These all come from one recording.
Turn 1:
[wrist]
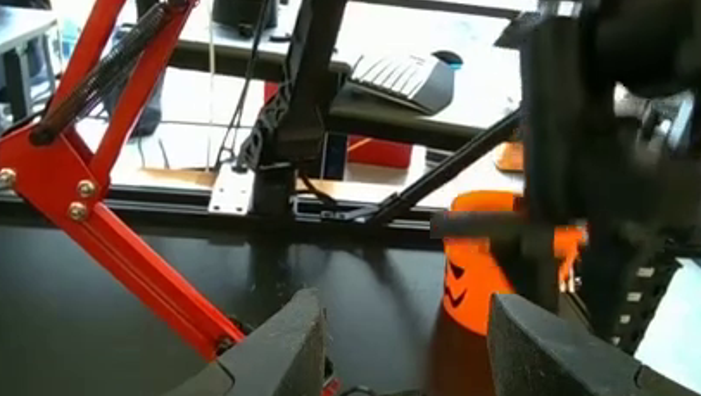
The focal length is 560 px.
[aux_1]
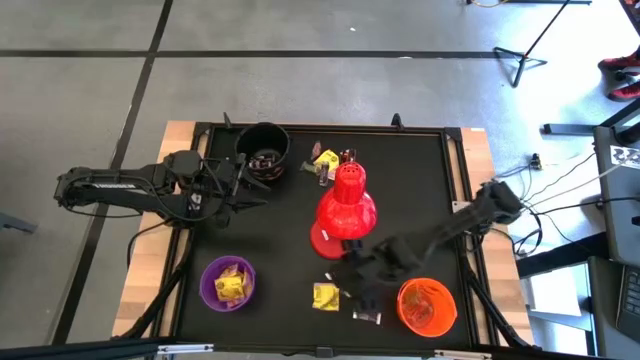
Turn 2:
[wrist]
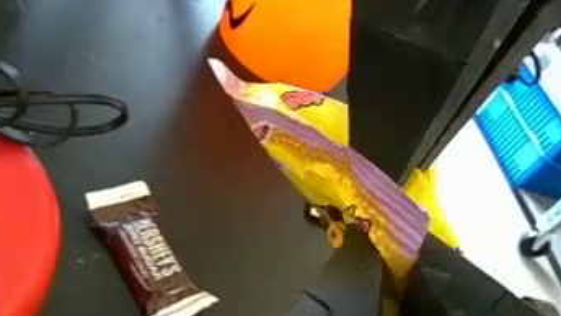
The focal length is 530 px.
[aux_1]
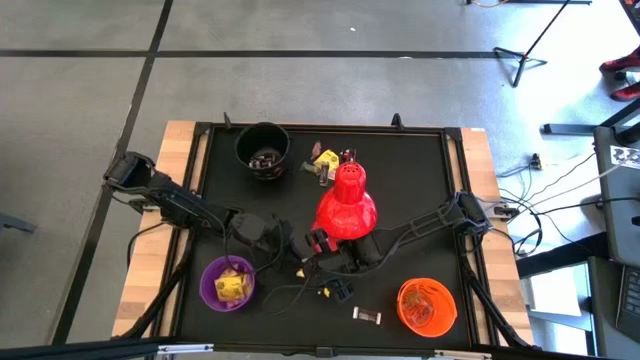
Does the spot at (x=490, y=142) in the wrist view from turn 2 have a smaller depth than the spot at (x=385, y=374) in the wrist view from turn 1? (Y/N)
N
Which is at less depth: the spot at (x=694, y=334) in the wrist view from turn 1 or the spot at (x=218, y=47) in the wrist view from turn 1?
The spot at (x=218, y=47) in the wrist view from turn 1
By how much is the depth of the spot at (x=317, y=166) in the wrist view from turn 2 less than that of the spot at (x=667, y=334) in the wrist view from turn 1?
6.5 ft
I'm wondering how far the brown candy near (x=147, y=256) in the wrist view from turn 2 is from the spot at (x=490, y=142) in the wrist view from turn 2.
8.5 ft
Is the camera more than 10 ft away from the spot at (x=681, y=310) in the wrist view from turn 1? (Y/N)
N
